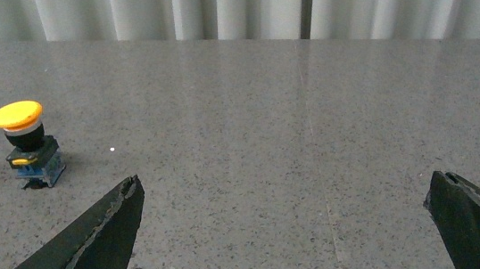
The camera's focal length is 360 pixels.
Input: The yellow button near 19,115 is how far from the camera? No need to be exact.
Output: 12 inches.
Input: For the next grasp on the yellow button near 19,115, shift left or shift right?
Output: Left.
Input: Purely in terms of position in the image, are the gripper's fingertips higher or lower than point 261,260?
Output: Higher.
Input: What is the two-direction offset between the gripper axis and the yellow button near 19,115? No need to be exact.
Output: Left 8 inches, then down 4 inches.
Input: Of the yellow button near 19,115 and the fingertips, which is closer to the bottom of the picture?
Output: The fingertips.
